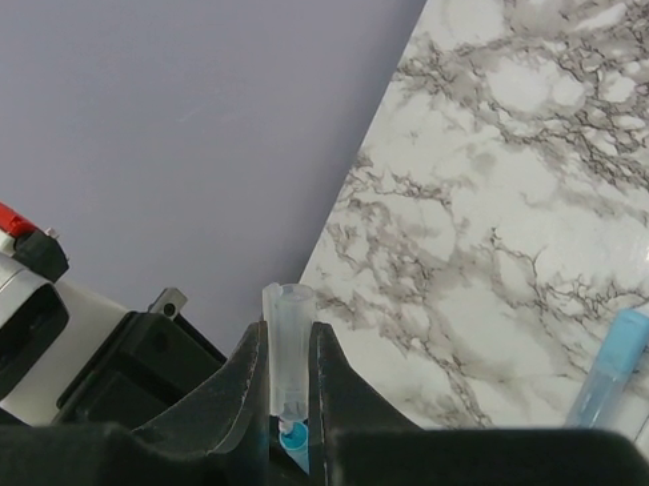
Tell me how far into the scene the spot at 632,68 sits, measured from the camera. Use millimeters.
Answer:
Roughly 412 mm from the viewpoint.
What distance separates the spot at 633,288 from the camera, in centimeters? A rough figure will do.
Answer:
Around 37 cm.
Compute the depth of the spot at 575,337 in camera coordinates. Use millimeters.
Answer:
Estimated at 389 mm.
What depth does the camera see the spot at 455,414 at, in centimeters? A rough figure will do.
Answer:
Approximately 45 cm.
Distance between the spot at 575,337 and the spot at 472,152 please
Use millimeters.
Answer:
209 mm or so.
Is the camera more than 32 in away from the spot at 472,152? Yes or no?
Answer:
no
